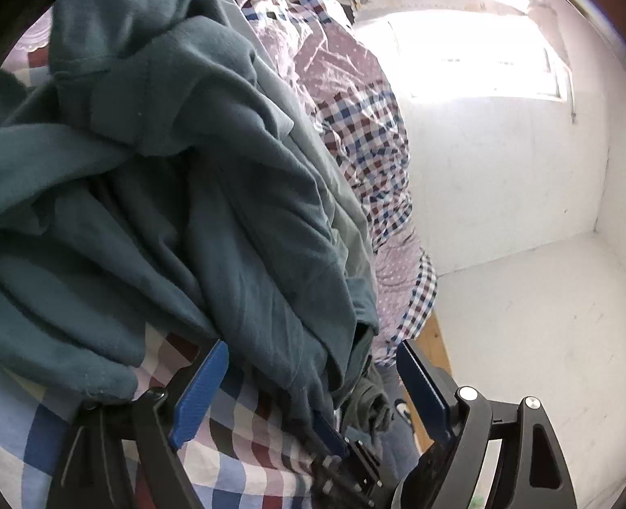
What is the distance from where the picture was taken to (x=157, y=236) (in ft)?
0.317

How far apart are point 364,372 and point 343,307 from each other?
0.379 meters

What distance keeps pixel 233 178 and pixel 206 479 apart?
0.163 meters

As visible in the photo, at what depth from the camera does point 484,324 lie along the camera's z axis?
1.198 m

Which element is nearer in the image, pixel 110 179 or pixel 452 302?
pixel 110 179

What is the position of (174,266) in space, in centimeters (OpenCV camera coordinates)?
(-6.4, 0.4, 10.4)

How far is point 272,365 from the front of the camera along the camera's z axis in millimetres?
134

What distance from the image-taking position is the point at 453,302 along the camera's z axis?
1.403 metres

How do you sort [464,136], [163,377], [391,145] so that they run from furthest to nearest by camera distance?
[464,136], [391,145], [163,377]

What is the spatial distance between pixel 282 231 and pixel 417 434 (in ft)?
4.027

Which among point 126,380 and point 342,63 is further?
point 342,63

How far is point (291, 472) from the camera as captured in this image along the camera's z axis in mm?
163

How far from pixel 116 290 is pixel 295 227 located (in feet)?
0.341

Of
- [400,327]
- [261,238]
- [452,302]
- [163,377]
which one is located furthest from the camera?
[452,302]

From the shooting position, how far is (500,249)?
1430 mm

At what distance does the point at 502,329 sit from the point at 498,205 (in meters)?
0.754

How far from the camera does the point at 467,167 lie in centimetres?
111.3

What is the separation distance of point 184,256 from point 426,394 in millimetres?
124

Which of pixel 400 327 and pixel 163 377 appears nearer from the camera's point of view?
pixel 163 377

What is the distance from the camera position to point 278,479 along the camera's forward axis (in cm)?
13.7

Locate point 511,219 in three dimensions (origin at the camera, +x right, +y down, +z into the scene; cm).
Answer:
(132.6, -26.5, 127.7)

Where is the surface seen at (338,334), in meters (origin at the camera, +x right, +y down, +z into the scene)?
(0.020, 0.062, 0.188)

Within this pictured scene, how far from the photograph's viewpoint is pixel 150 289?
8.8 cm
